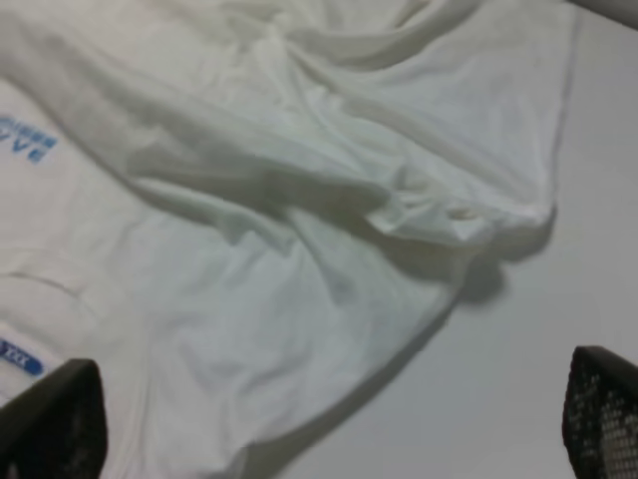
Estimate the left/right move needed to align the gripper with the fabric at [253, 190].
4.5 centimeters to the left
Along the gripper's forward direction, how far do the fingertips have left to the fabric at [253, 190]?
27.7 centimeters
